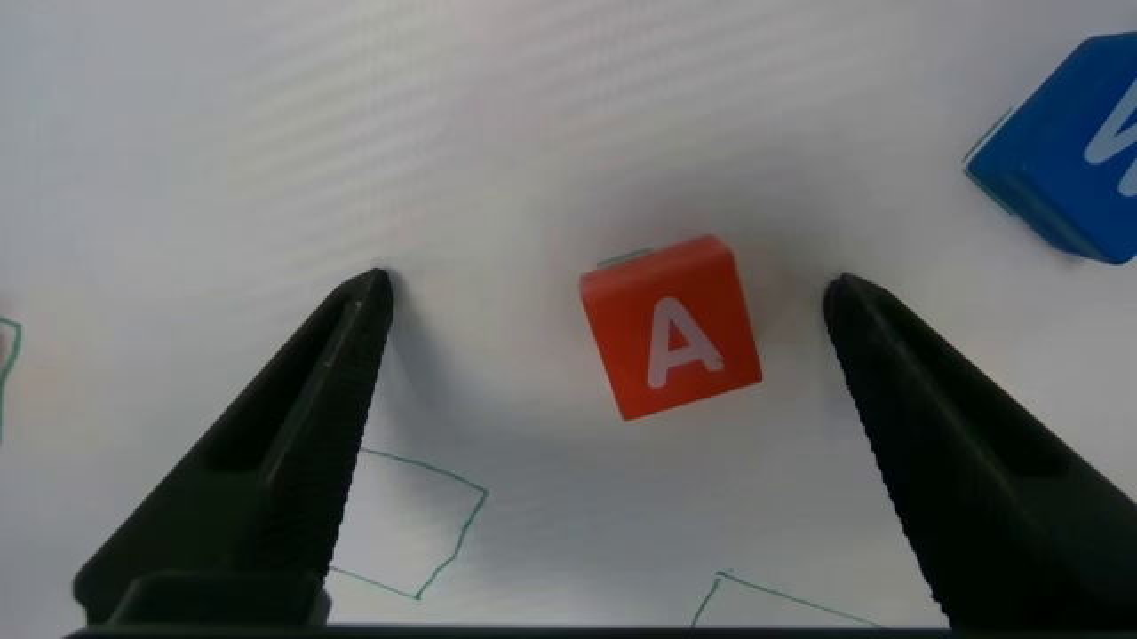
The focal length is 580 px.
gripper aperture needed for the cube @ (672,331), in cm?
Around 2.8 centimeters, I'd say.
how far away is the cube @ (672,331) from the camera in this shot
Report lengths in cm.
10.9 centimeters or so.
